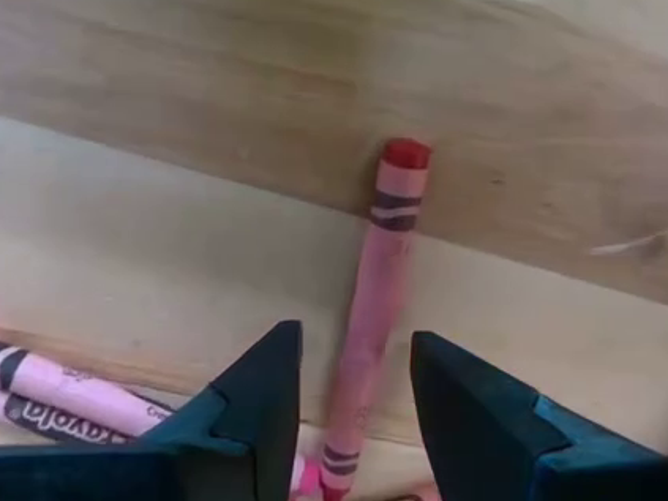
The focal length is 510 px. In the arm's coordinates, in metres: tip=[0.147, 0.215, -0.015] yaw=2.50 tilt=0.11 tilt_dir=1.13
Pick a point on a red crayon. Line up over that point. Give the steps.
Red crayon: at (400, 184)
Spot straight below the gripper: (367, 348)
Error right in the picture ≈ 0.004 m
Error up in the picture ≈ 0.036 m
Picture right, in the arm's axes = (cos(yaw), sin(yaw)) = (cos(2.50), sin(2.50)) = (-0.801, 0.598)
Picture up, in the arm's axes = (-sin(yaw), cos(yaw)) = (-0.598, -0.801)
Move = error right × picture right + error up × picture up = 0.004 × (-0.801, 0.598) + 0.036 × (-0.598, -0.801) = (-0.025, -0.026) m
New position = tip + move = (0.147, 0.215) + (-0.025, -0.026) = (0.122, 0.189) m
Length of the move = √((-0.025)² + (-0.026)²) = 0.036 m
Lined up already (within 0.02 m)? 0.036 ≥ 0.02, so no
